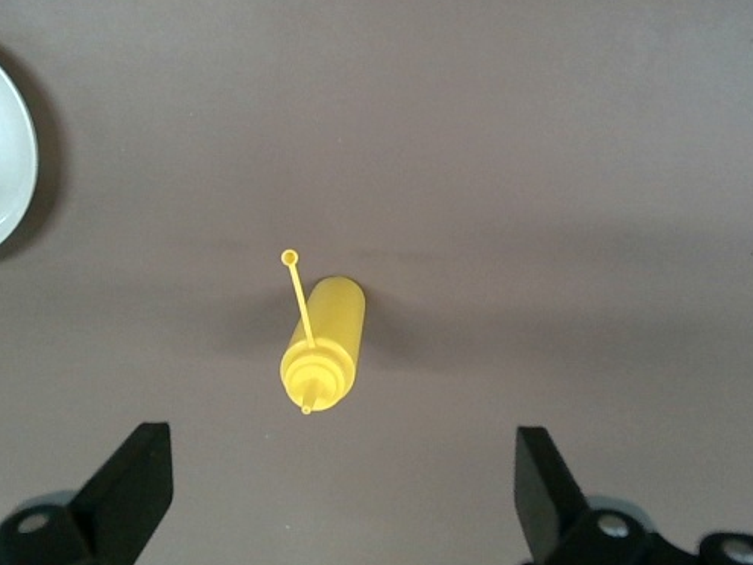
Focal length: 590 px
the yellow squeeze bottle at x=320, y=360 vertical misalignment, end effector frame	0.046 metres down.
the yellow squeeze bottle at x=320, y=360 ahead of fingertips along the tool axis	0.195 metres.
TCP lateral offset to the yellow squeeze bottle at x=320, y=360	0.028 metres left.
